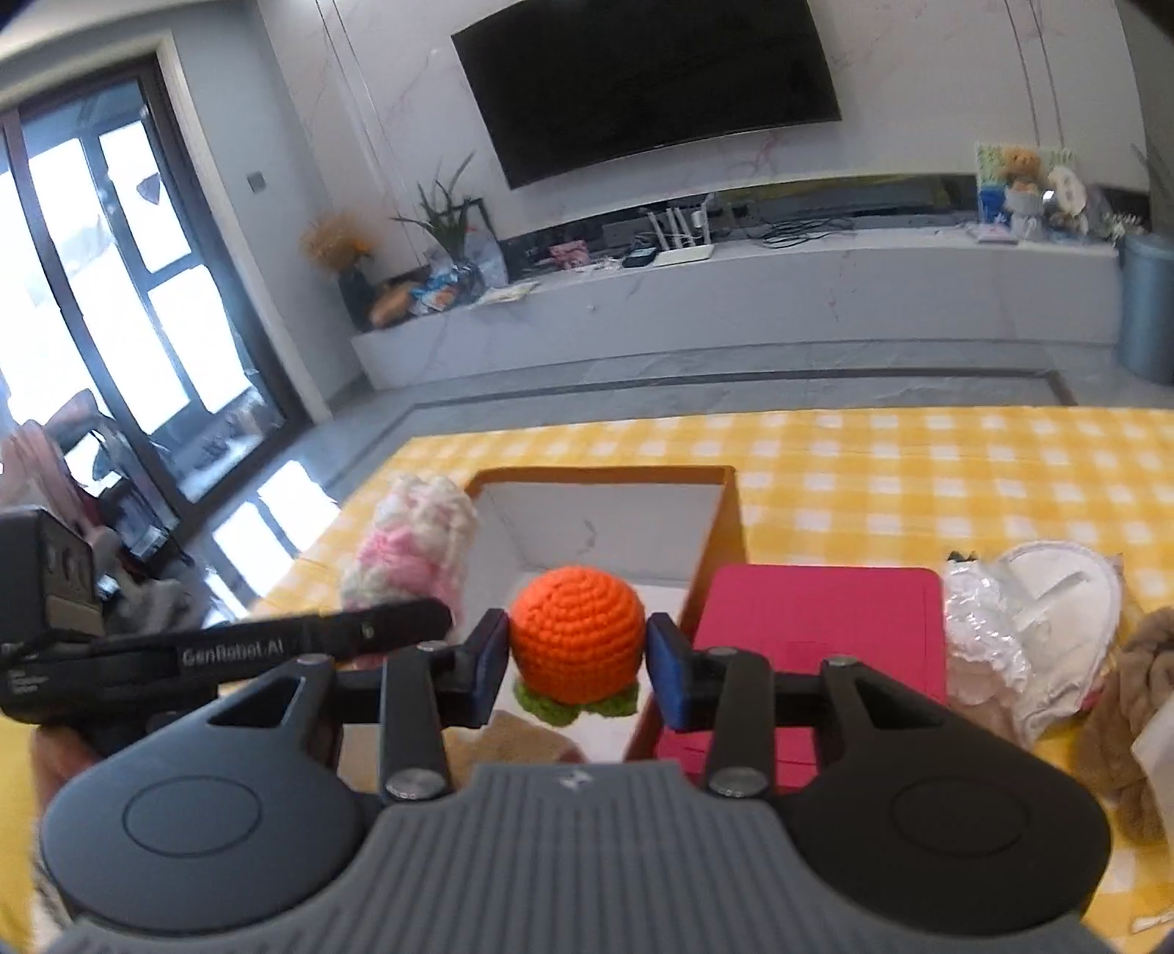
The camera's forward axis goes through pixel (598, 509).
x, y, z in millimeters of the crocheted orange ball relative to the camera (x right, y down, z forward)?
(-1, 29, 121)
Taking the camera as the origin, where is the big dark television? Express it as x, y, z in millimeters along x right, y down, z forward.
(-24, -1354, 1442)
